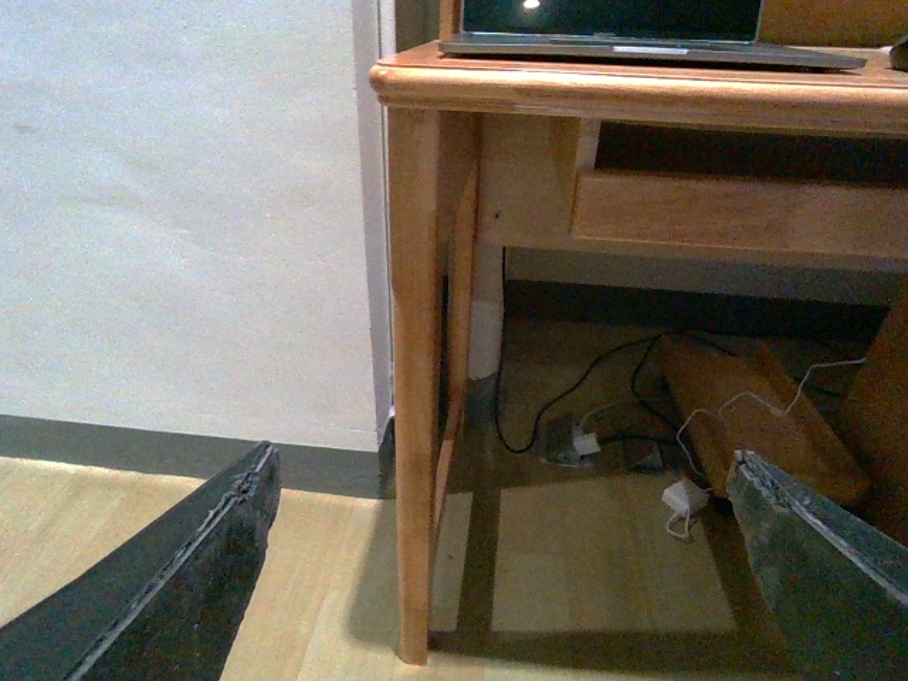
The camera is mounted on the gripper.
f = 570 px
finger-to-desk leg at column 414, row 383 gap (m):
0.421
